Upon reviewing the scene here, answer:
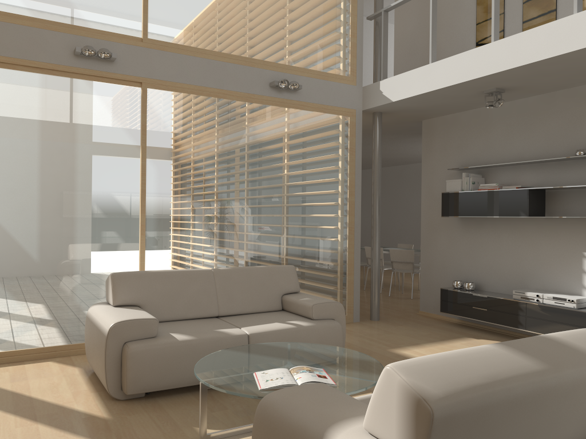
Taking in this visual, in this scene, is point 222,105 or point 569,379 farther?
point 222,105

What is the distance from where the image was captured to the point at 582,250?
16.9ft

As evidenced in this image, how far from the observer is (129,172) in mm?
5027

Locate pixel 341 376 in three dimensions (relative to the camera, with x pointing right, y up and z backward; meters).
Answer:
(0.29, -0.94, -3.03)

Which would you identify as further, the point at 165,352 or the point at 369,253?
the point at 369,253

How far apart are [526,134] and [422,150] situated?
160 cm

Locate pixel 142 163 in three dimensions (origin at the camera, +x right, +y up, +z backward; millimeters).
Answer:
(-1504, 562, -5060)

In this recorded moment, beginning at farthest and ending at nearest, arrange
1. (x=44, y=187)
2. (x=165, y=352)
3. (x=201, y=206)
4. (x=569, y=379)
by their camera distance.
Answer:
(x=201, y=206) > (x=44, y=187) > (x=165, y=352) > (x=569, y=379)

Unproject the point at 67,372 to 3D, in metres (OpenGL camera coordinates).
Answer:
(-1.87, -1.28, -4.22)

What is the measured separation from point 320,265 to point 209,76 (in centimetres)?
253

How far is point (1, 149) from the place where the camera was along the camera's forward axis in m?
4.46

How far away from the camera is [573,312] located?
4917 millimetres

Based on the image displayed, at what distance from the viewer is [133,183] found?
5.05 metres

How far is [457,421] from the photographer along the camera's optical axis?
5.03ft

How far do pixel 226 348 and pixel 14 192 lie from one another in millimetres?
2420

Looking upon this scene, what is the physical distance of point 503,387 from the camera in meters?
1.65

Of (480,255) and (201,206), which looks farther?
(480,255)

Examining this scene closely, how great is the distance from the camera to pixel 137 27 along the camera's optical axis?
16.6ft

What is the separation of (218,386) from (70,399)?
1449mm

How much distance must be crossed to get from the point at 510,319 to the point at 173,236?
3.72 m

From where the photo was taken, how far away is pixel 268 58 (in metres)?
5.78

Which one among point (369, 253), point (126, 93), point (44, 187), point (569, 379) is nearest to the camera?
point (569, 379)

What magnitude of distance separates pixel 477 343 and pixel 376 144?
2.70 m
